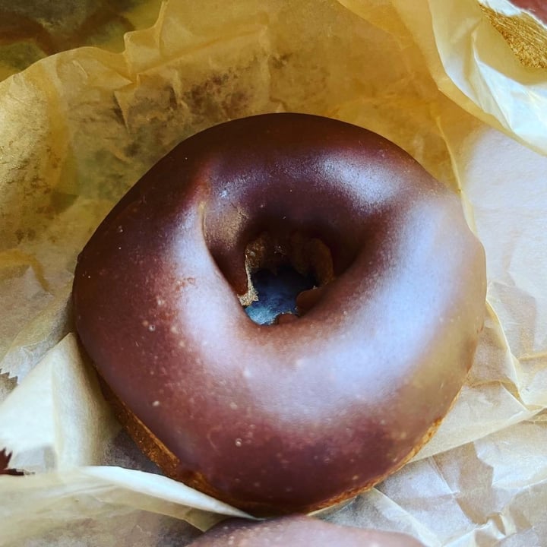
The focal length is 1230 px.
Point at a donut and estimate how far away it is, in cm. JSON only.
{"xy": [307, 359], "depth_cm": 26.6}
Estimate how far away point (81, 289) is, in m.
0.28
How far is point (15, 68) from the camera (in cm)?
30.1
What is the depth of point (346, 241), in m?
0.29
